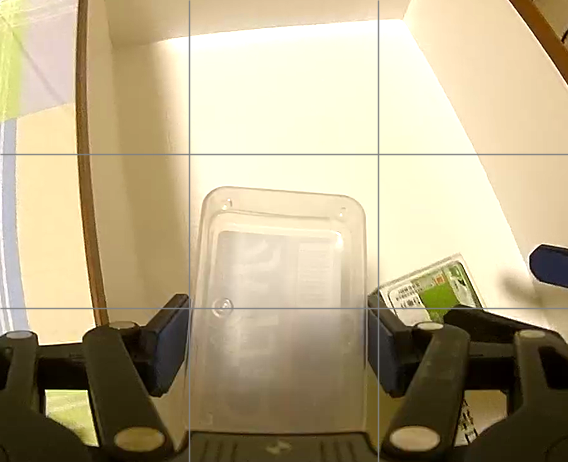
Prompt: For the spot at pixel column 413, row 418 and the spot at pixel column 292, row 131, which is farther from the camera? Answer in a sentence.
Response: The spot at pixel column 292, row 131, it's more distant.

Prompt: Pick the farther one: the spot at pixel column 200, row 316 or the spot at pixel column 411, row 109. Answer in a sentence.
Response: That would be the spot at pixel column 411, row 109.

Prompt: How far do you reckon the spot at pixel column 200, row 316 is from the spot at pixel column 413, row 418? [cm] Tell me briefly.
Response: Estimated: 7.8cm.

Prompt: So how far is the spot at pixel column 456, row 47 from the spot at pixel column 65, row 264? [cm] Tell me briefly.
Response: Looks like 30.1cm.

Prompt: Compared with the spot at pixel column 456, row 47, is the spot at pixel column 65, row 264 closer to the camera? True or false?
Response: true

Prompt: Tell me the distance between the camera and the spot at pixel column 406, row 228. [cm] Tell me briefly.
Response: 29.1cm or so.

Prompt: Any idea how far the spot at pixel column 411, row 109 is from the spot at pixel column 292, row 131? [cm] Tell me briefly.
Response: Approximately 9.4cm.

